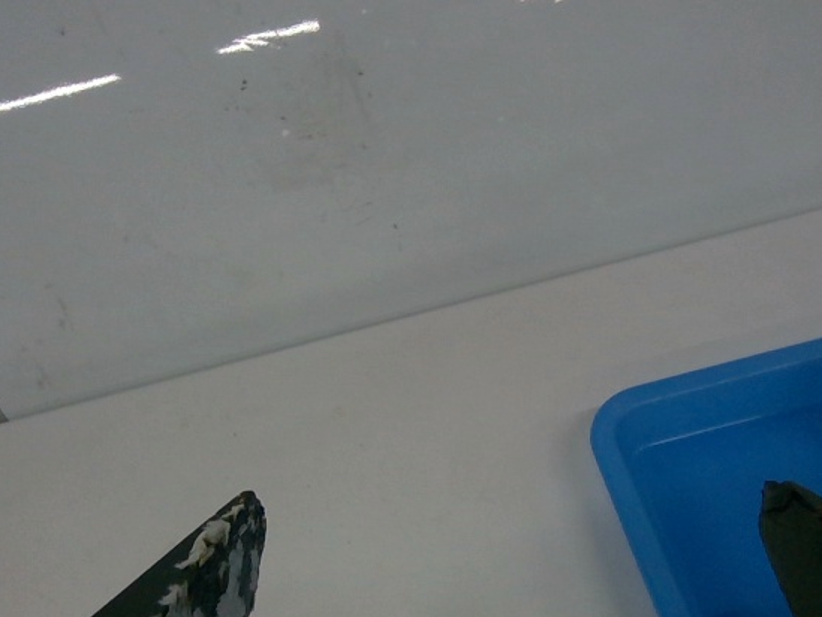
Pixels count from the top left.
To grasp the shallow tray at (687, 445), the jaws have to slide right.
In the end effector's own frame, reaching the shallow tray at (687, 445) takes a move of 4.8 inches right, 5.5 inches down and 8.0 inches forward.
